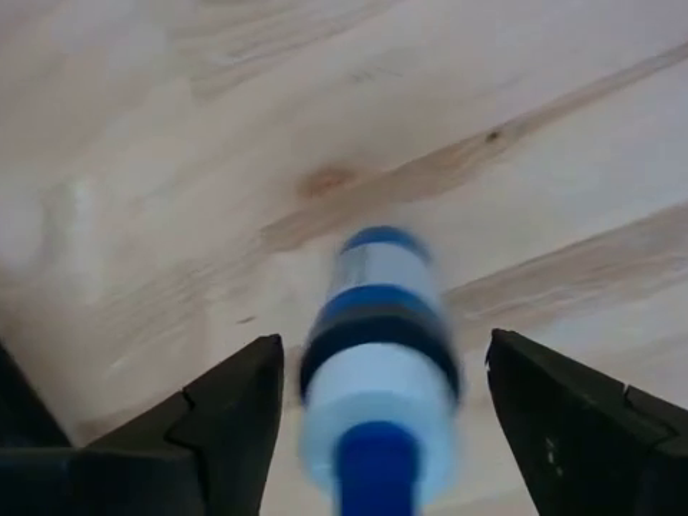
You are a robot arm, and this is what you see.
Query: depth from camera for the spot at pixel (493, 232)
Give it in centimetres. Format: JSON
Result: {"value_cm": 18.8}
Query: How far does the spot at pixel (123, 419) sit from the spot at pixel (564, 340) in centimetres? Format: JSON
Result: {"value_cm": 21.2}
Query: Find the distance between the spot at pixel (304, 222) and the camera. Give it in centimetres. Format: JSON
Result: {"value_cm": 19.1}
